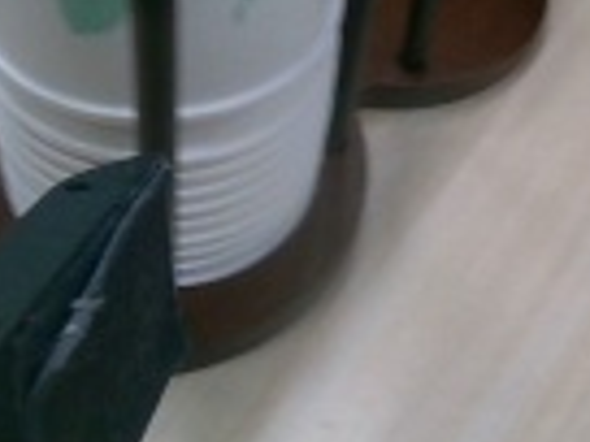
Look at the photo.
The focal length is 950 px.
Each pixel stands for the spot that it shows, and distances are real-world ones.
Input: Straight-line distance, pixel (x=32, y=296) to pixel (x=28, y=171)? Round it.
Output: I get 0.12 m.
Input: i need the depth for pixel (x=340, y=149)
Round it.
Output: About 0.24 m from the camera.
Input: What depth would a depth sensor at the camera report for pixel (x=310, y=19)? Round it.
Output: Its depth is about 0.17 m.
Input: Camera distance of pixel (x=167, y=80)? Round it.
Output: Maybe 0.13 m.
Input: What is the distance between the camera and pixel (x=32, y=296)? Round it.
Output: 0.07 m.
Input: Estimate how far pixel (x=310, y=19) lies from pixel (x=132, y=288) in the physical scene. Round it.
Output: Around 0.09 m, point to point.
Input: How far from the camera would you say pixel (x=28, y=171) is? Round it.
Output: Its depth is about 0.19 m.
